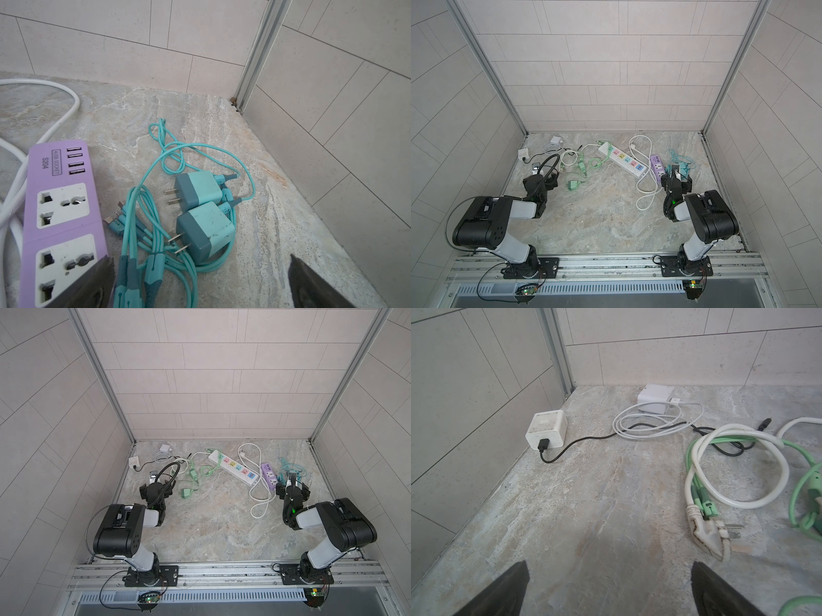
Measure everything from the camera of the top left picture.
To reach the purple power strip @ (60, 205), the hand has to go left.
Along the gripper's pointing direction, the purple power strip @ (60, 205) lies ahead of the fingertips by 0.056 m.
